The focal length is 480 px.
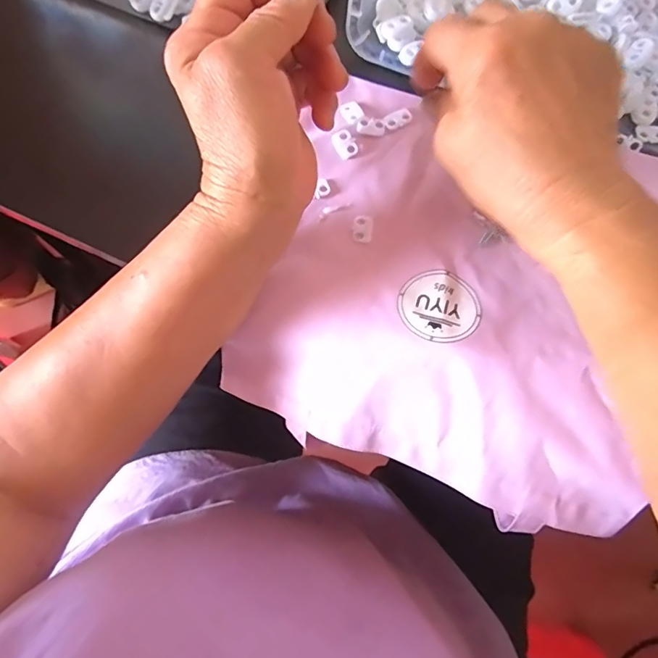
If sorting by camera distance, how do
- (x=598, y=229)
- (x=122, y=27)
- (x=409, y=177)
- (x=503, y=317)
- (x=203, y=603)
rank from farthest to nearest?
(x=122, y=27)
(x=409, y=177)
(x=503, y=317)
(x=203, y=603)
(x=598, y=229)

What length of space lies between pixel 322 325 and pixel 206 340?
0.07 m

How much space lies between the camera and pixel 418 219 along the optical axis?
30.4 centimetres

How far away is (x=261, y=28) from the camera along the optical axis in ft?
0.70

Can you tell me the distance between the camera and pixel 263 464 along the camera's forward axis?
450 millimetres

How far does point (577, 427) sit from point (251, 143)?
221 mm

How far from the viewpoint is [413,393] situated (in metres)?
0.27

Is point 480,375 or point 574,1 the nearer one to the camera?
point 480,375

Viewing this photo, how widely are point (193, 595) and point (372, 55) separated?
34.5cm

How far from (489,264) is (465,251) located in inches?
0.63

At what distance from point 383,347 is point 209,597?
153mm

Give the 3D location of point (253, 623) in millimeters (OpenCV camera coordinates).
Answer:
(-35, 137, 224)

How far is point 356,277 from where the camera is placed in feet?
0.95

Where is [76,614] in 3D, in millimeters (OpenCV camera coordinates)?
(-101, 115, 194)

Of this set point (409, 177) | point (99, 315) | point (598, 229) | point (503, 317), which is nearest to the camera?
point (598, 229)

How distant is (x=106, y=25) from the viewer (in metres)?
0.34

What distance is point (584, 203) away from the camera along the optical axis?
0.20 m

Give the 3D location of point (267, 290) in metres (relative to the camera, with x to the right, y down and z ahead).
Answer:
(-0.037, -0.023, 0.292)

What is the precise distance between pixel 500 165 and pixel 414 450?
0.16m

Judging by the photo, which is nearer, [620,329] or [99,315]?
[620,329]

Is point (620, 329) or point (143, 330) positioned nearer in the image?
point (620, 329)

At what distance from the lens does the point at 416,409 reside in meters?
0.28

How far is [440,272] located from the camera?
0.947ft
